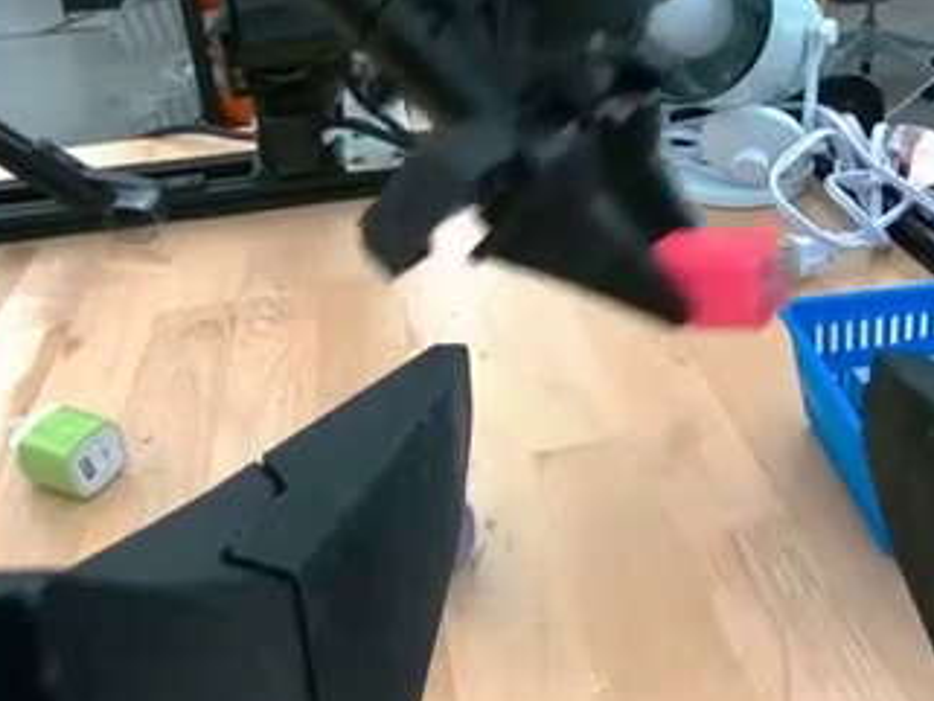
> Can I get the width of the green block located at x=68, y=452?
0.047 metres
